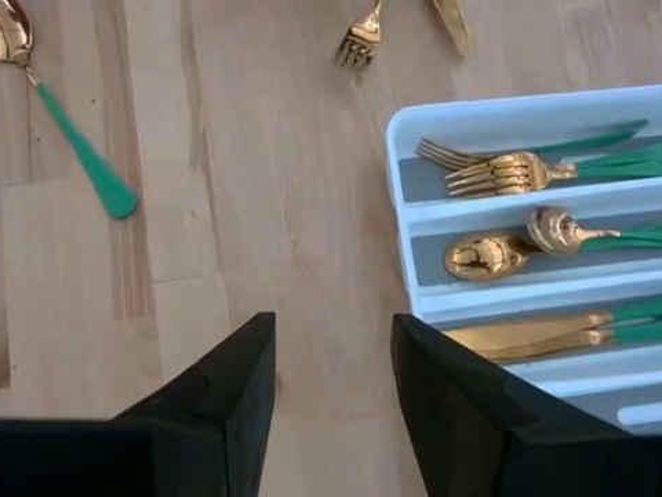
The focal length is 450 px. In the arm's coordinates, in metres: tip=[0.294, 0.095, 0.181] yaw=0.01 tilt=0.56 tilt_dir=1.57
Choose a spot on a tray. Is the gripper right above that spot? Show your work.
Tray: at (526, 122)
Spot straight below the gripper: (308, 334)
Gap right in the picture ≈ 0.144 m
Gap up in the picture ≈ 0.139 m
Picture right, in the arm's axes = (cos(yaw), sin(yaw)) = (cos(0.01), sin(0.01)) = (1.000, 0.010)
Picture up, in the arm's axes = (-sin(yaw), cos(yaw)) = (-0.010, 1.000)
Move = gap right × picture right + gap up × picture up = 0.144 × (1.000, 0.010) + 0.139 × (-0.010, 1.000) = (0.143, 0.140) m
New position = tip + move = (0.294, 0.095) + (0.143, 0.140) = (0.437, 0.235) m
Distance to move = √(0.143² + 0.140²) = 0.200 m
Lined up (within 0.02 m)? 0.200 ≥ 0.02, so no
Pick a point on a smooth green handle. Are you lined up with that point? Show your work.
Smooth green handle: at (117, 198)
Spot straight below the gripper: (308, 334)
Gap right in the picture ≈ -0.128 m
Gap up in the picture ≈ 0.089 m
Picture right, in the arm's axes = (cos(yaw), sin(yaw)) = (cos(0.01), sin(0.01)) = (1.000, 0.010)
Picture up, in the arm's axes = (-sin(yaw), cos(yaw)) = (-0.010, 1.000)
Move = gap right × picture right + gap up × picture up = -0.128 × (1.000, 0.010) + 0.089 × (-0.010, 1.000) = (-0.129, 0.088) m
New position = tip + move = (0.294, 0.095) + (-0.129, 0.088) = (0.165, 0.183) m
Distance to move = √((-0.129)² + 0.088²) = 0.156 m
Lined up (within 0.02 m)? 0.156 ≥ 0.02, so no
